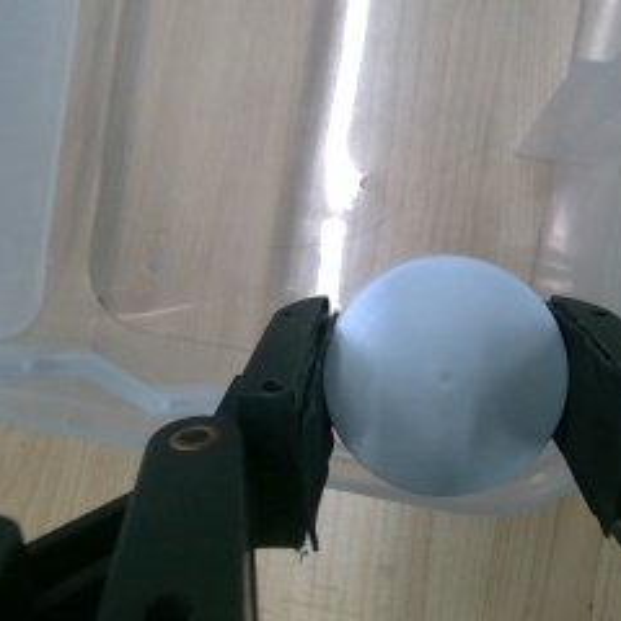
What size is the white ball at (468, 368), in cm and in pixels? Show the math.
Actual size ≈ 3.7 cm
Opposite edges: (331, 414), (559, 338)
Size in the image = sqrt((559 - 331)^2 + (414 - 338)^2) = 240 px
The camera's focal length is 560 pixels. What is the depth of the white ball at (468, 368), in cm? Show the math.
Depth = focal length * actual size / size in the image = 560 * 3.7 / 240 = 8.6 cm
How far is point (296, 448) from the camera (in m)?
0.073
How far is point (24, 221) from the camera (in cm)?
22.7
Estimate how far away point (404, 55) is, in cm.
21.1
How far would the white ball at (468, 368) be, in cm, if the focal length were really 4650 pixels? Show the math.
Depth = focal length * actual size / size in the image = 4650 * 3.7 / 240 = 71.7 cm
